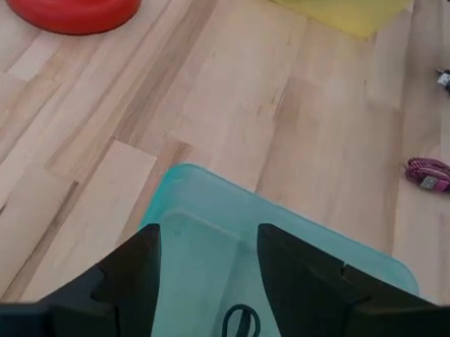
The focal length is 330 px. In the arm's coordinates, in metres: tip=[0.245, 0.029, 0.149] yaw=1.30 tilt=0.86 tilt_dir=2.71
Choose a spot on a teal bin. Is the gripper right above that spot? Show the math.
Teal bin: pixel (210, 214)
Where the gripper would land: (158, 307)
Gap right in the image ≈ 0.039 m
Gap up in the image ≈ 0.073 m
Image right, in the arm's axes = (cos(yaw), sin(yaw)) = (cos(1.30), sin(1.30)) = (0.267, 0.964)
Image up, in the arm's axes = (-sin(yaw), cos(yaw)) = (-0.964, 0.267)
Move = gap right × image right + gap up × image up = 0.039 × (0.267, 0.964) + 0.073 × (-0.964, 0.267) = (-0.060, 0.057) m
Goal = tip + move = (0.245, 0.029) + (-0.060, 0.057) = (0.185, 0.086) m
Length of the move = √((-0.060)² + 0.057²) = 0.083 m
Lined up (within 0.02 m)? 0.083 ≥ 0.02, so no
